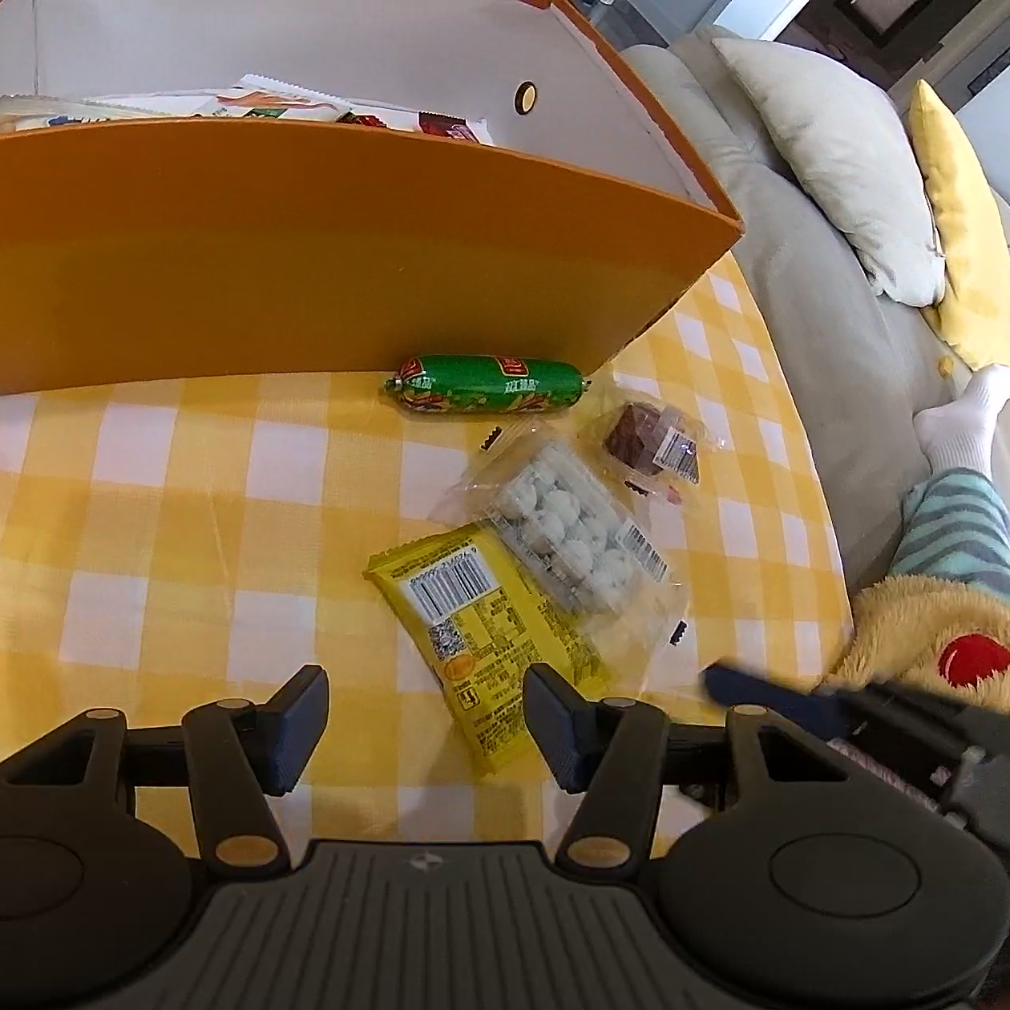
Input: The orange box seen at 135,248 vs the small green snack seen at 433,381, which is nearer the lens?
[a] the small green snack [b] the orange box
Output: b
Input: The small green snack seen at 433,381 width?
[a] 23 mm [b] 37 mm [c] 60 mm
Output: a
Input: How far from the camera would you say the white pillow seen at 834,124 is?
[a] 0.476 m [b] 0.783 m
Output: a
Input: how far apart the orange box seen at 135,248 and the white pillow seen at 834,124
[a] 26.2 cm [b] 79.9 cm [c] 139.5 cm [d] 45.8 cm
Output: b
